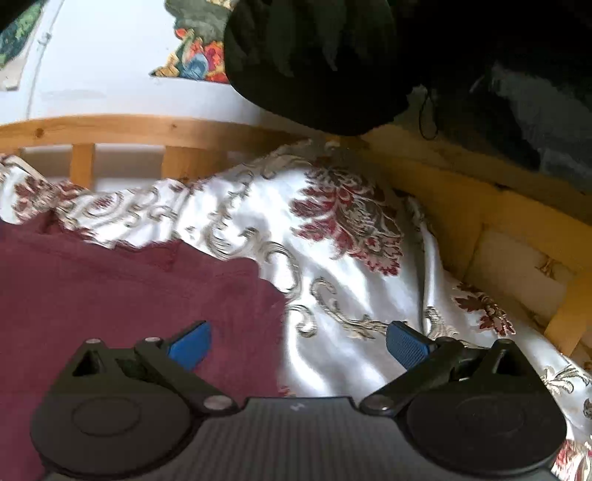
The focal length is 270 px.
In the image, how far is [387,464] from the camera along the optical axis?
3.4 centimetres

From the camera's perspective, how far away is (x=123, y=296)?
0.653ft

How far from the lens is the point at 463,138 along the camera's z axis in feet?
0.886

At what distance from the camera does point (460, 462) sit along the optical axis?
3.1 cm

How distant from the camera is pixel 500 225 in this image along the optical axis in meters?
0.261

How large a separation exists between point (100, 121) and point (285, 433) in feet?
1.733

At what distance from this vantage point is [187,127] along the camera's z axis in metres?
0.413

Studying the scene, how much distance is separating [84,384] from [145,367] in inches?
0.96

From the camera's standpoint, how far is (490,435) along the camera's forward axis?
3.4cm

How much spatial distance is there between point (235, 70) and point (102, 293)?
0.857 feet

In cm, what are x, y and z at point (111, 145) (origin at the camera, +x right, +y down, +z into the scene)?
(-33.9, -19.9, 38.0)

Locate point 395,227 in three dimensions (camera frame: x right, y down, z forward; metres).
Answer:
(0.121, -0.035, 0.326)

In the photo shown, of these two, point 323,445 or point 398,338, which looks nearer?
point 323,445

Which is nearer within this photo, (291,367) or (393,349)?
(393,349)

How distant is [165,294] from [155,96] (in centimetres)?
43.1

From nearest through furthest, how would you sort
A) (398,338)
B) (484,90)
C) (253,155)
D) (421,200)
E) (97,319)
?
(398,338)
(97,319)
(484,90)
(421,200)
(253,155)

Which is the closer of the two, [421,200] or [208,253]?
[208,253]

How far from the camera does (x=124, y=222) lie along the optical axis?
31.1 centimetres

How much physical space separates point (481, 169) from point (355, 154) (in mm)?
194

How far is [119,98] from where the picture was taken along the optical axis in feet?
1.265

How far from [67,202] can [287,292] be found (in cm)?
38.6

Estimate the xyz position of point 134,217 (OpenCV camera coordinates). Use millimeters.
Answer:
(-223, -52, 322)

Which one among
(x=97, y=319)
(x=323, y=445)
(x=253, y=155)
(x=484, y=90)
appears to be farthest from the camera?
(x=253, y=155)
